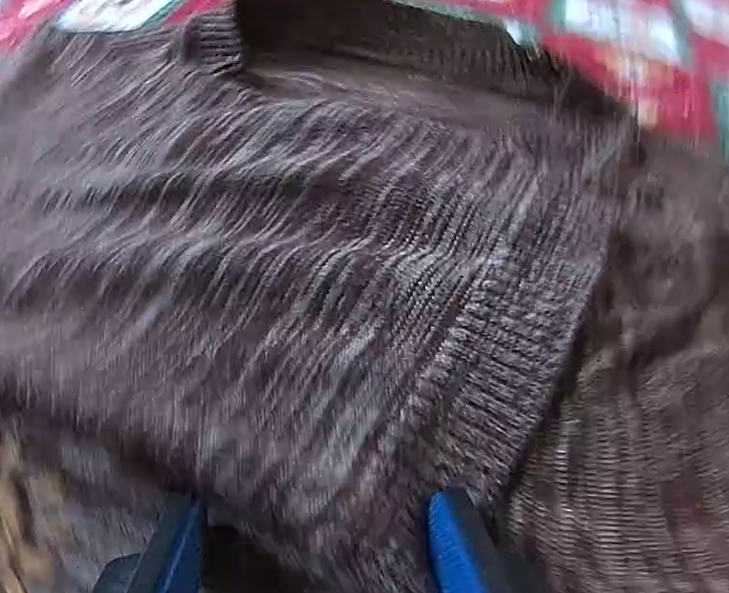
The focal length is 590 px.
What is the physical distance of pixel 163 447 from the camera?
11.8cm

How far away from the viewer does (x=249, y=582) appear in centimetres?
10.5

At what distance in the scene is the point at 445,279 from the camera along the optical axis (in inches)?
5.53

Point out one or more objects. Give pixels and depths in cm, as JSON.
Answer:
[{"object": "sleeve", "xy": [508, 356], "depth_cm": 13.0}]

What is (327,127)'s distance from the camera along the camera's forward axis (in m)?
0.187

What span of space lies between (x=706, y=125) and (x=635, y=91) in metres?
0.038

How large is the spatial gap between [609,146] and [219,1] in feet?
0.684

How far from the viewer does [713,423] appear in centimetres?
12.7

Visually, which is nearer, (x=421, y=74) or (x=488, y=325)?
(x=488, y=325)

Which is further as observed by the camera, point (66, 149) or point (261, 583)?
point (66, 149)

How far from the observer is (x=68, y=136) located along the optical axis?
0.192 m

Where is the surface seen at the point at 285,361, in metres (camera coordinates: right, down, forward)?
(-0.018, 0.014, 0.130)

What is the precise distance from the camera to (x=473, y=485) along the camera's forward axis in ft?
0.377

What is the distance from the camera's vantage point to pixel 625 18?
0.319 m

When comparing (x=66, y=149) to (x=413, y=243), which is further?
(x=66, y=149)

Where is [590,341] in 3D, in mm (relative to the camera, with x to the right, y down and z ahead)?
(57, 10, 139)

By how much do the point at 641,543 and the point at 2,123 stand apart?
25.7cm

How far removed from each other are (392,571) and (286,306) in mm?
65
